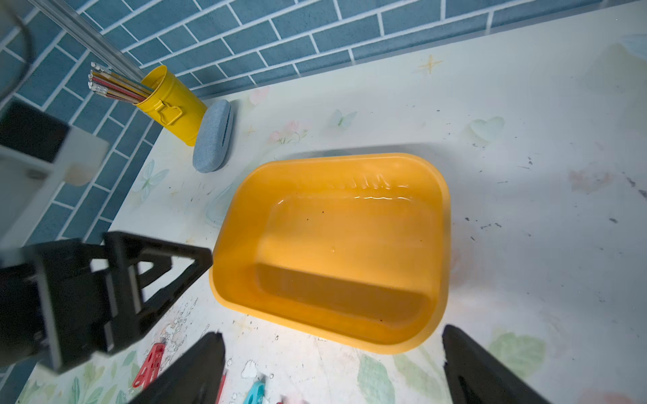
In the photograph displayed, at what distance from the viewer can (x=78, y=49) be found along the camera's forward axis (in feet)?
1.655

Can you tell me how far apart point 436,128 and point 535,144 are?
4.02 inches

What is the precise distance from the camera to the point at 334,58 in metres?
0.445

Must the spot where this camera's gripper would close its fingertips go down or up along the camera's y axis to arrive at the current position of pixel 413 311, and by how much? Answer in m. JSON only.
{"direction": "down", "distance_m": 0.044}

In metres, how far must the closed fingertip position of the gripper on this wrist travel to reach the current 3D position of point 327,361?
0.175

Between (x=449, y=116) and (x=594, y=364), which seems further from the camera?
(x=449, y=116)

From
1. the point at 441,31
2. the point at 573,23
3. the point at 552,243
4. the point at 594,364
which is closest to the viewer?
the point at 594,364

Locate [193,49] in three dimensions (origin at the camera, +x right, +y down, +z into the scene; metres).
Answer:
(-0.291, -0.328, 0.497)

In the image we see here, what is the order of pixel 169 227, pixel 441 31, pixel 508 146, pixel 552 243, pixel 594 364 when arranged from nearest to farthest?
pixel 594 364
pixel 552 243
pixel 508 146
pixel 441 31
pixel 169 227

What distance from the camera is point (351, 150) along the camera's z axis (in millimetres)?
337

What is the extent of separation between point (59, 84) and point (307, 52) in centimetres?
53.3

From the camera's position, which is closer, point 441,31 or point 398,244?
point 398,244

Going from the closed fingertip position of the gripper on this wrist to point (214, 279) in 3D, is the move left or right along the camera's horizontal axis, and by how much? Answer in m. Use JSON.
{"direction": "left", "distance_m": 0.125}

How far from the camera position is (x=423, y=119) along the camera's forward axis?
1.022ft

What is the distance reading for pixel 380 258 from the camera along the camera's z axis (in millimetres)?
257

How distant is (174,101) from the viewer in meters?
0.431

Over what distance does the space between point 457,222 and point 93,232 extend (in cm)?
75.9

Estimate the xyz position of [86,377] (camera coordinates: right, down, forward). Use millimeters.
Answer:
(-387, 252, 365)

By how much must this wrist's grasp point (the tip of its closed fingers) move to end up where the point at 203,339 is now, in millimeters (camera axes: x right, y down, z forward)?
(-48, -4, -9)

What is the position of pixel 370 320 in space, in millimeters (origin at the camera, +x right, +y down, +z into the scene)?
(45, 107, 237)

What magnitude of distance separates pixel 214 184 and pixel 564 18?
1.904 ft

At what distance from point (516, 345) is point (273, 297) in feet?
0.807

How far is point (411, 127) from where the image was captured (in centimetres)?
31.3

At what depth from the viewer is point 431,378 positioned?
7.98 inches

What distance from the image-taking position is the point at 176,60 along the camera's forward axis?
53.3cm

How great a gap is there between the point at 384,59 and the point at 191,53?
429 millimetres

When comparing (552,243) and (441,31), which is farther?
(441,31)
